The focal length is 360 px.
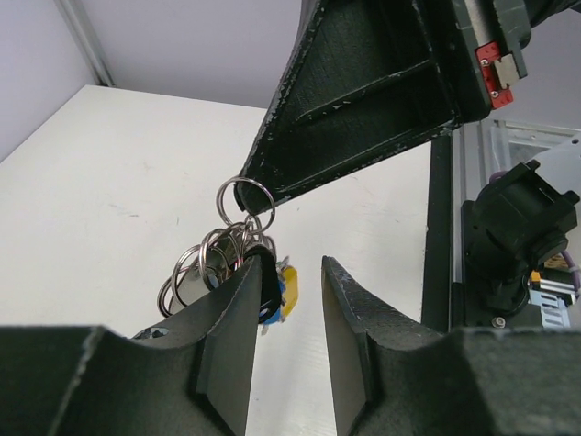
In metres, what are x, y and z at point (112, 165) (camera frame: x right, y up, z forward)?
(-0.289, 0.085, 0.585)

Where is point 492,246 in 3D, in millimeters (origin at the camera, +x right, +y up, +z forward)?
(227, -32, 399)

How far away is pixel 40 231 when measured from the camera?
50.6 cm

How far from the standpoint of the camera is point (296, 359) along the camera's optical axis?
0.391 m

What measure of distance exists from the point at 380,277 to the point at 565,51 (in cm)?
44.5

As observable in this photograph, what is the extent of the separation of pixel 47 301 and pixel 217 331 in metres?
0.467

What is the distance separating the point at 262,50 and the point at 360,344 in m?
0.654

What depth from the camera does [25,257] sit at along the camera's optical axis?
48.1 centimetres

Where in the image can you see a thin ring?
(220, 201)

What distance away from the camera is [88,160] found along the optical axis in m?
0.594

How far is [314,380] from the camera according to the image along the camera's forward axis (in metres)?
0.378

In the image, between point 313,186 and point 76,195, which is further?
point 76,195

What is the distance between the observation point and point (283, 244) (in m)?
0.485

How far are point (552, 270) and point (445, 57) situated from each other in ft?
1.457

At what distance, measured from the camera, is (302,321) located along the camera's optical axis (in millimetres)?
417

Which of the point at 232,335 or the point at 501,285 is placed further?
the point at 501,285

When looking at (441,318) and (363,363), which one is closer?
(363,363)

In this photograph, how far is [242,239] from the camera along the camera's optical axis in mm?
147
